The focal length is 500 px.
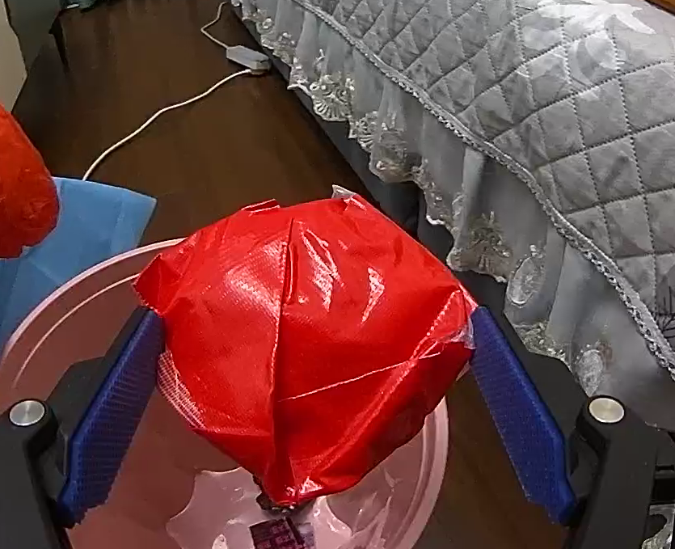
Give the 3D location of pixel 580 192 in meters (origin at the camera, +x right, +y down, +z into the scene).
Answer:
(0.162, -0.049, 0.299)

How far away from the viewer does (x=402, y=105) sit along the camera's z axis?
0.511 metres

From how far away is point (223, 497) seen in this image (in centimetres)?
45.5

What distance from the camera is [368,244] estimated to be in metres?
0.125

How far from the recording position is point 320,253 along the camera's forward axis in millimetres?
121

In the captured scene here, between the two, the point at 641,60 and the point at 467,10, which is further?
the point at 467,10

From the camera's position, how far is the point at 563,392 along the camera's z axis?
0.084m

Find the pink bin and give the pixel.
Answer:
[56,306]

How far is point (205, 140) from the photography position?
91.6cm

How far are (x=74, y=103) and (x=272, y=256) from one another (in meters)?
1.192

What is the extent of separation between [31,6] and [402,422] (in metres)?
1.144

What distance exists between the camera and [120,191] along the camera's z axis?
0.425 metres

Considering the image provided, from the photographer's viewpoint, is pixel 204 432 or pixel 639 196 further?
pixel 639 196

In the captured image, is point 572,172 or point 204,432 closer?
point 204,432

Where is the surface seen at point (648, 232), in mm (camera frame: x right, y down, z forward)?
(187, -17, 256)

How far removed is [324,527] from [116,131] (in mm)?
869

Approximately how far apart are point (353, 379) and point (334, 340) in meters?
0.010

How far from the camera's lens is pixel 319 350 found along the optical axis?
0.368ft
